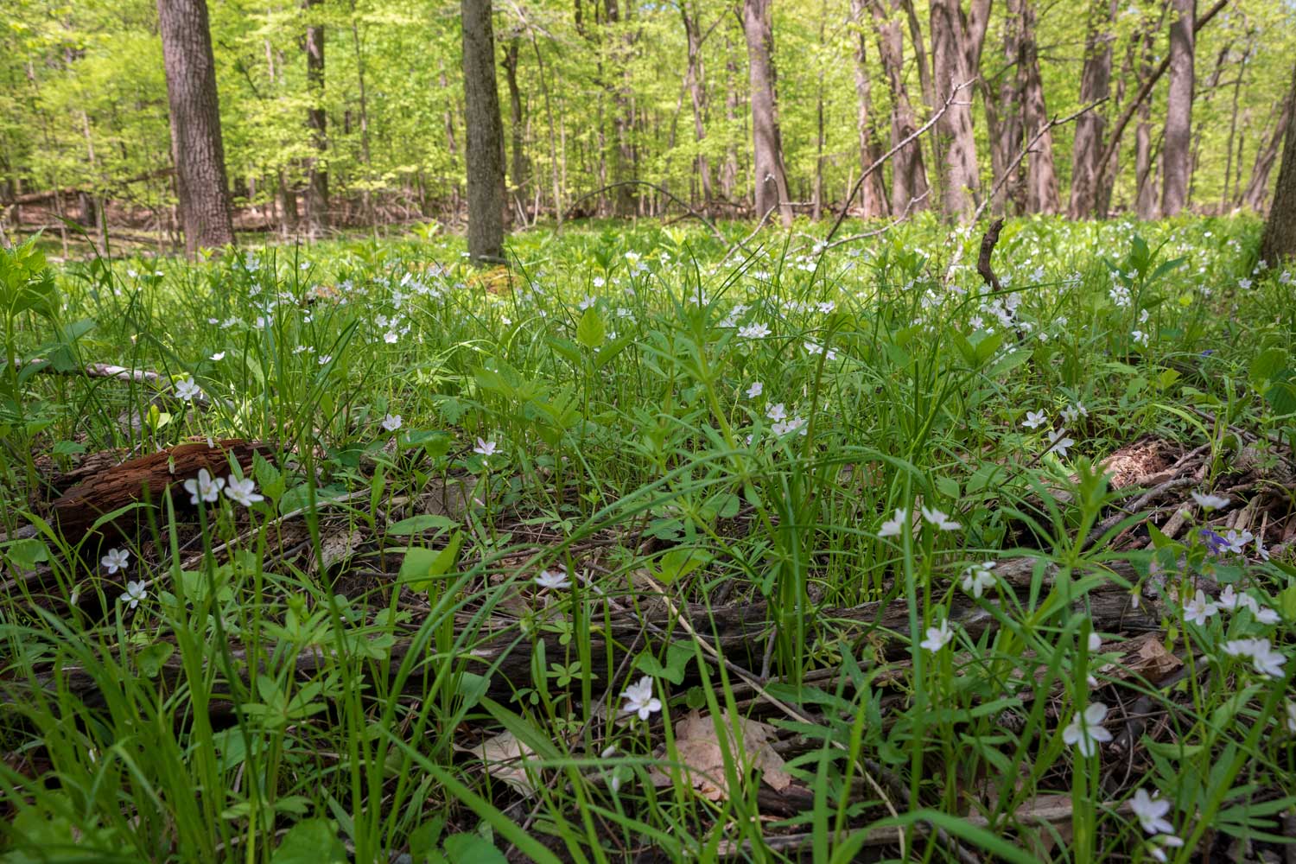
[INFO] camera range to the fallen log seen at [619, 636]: 53 centimeters.
